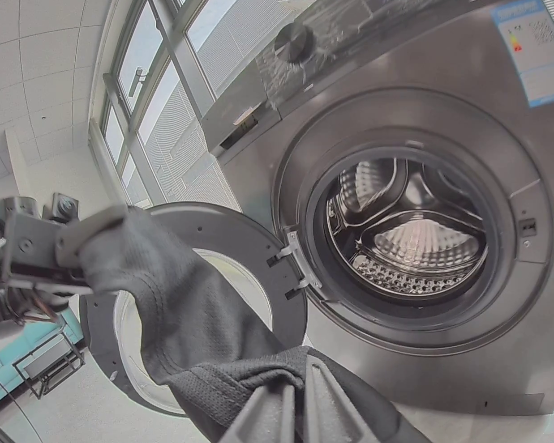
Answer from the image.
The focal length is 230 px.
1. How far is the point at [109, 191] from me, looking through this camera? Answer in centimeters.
Approx. 328.4 cm
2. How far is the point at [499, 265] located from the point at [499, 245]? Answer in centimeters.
Approx. 2.9 cm
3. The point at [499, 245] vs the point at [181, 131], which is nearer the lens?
The point at [499, 245]
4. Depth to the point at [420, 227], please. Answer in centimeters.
Approx. 54.5 cm
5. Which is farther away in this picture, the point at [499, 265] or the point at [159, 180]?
The point at [159, 180]
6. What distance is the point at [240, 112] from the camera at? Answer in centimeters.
Approx. 38.8 cm
